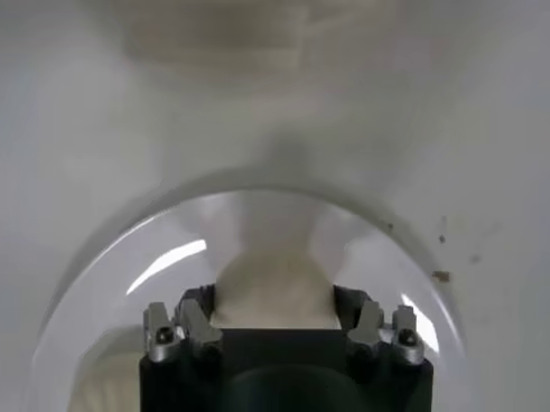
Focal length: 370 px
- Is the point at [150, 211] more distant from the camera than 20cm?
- yes
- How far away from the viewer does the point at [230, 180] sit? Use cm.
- roughly 29.2cm
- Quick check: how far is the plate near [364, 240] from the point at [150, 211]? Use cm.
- roughly 16.5cm
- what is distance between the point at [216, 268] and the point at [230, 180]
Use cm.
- roughly 6.9cm
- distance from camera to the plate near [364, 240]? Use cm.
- roughly 28.4cm
